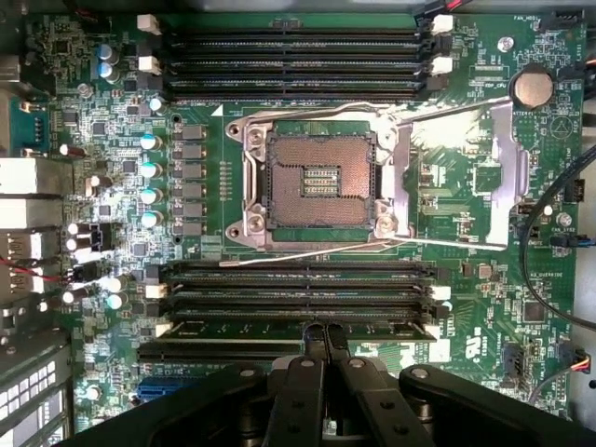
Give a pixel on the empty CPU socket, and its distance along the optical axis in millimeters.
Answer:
(320, 176), 199 millimeters

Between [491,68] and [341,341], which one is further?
[491,68]

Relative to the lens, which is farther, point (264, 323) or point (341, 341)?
point (264, 323)

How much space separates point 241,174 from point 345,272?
7.8cm

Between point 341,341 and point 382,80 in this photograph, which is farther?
point 382,80

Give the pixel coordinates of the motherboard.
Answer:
(485, 187)

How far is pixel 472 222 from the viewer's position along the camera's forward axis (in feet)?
0.66

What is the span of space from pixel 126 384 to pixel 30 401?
46 mm

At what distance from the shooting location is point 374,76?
0.19 m

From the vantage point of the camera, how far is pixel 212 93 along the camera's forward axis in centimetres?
19.5

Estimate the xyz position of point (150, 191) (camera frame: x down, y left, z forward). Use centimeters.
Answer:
(-1.9, 7.8, 19.3)

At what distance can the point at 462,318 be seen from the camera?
20.5cm

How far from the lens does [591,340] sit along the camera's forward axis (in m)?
0.20

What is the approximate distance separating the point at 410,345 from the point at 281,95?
0.510 ft

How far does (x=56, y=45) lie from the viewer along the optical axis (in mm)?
199

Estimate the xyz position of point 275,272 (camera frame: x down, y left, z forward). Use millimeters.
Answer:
(24, 12, 201)

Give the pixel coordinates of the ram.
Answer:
(298, 329)

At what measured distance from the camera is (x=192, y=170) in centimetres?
19.5

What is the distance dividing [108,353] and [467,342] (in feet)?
0.67

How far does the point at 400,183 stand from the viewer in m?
0.19
